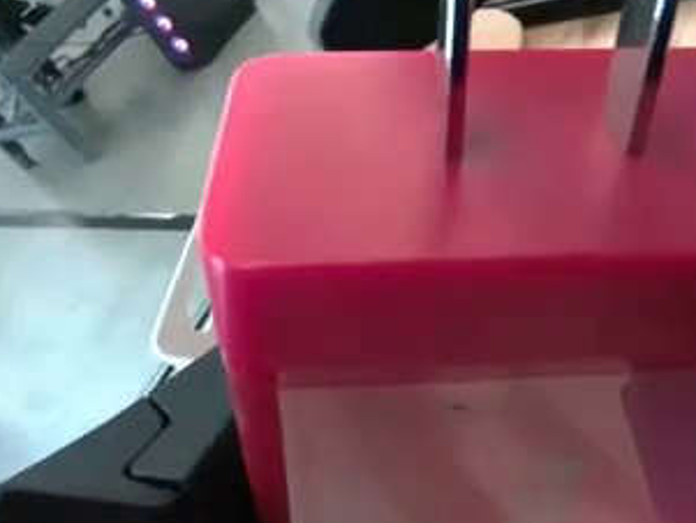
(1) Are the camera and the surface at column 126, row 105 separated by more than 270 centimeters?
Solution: yep
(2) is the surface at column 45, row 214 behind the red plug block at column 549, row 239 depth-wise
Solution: yep
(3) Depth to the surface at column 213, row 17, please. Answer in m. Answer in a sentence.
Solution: Looking through the camera, the surface at column 213, row 17 is about 3.538 meters away.
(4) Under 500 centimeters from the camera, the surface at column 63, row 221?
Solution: yep
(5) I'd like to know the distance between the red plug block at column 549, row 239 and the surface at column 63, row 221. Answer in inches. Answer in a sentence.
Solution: The straight-line distance between the red plug block at column 549, row 239 and the surface at column 63, row 221 is 133.4 inches.
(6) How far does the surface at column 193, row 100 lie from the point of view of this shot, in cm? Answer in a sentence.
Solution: The surface at column 193, row 100 has a depth from the camera of 336.6 centimeters.
